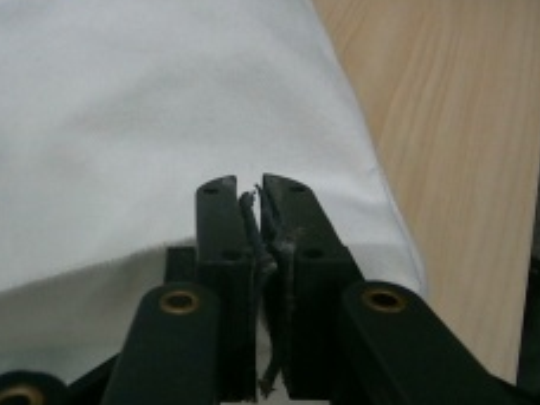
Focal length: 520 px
3D distance between point (62, 351) and point (408, 27):
0.188m
farthest of point (62, 351) and point (391, 95):
point (391, 95)
distant one of point (491, 285), point (204, 221):
point (491, 285)
camera range to point (441, 287):
0.158m
point-to-point distance point (204, 221)–point (285, 79):
0.096m
